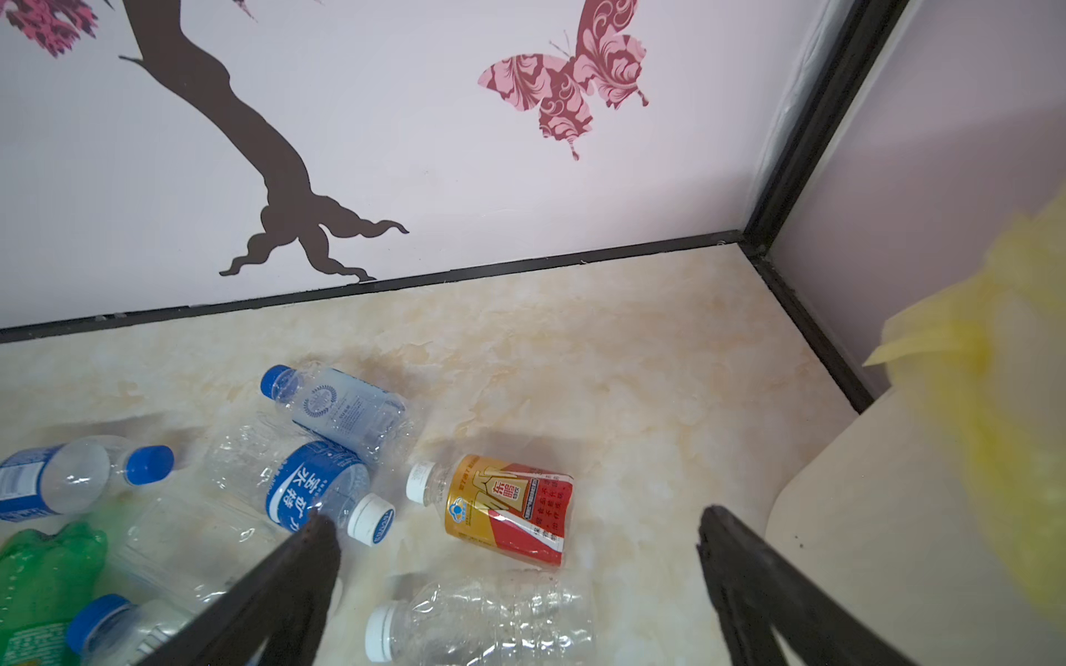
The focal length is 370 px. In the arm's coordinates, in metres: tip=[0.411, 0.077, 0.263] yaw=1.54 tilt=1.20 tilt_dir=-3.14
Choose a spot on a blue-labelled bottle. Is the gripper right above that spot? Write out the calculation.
Blue-labelled bottle: at (331, 403)
Spot straight below the gripper: (543, 622)
Gap right in the image ≈ -0.177 m
Gap up in the image ≈ 0.143 m
Image right, in the arm's axes = (cos(yaw), sin(yaw)) = (cos(1.54), sin(1.54)) = (0.031, 1.000)
Image up, in the arm's axes = (-sin(yaw), cos(yaw)) = (-1.000, 0.031)
Move = gap right × image right + gap up × image up = -0.177 × (0.031, 1.000) + 0.143 × (-1.000, 0.031) = (-0.148, -0.173) m
New position = tip + move = (0.411, 0.077) + (-0.148, -0.173) = (0.263, -0.096) m
Distance to move = √((-0.148)² + (-0.173)²) = 0.228 m
Lined up (within 0.02 m)? 0.228 ≥ 0.02, so no
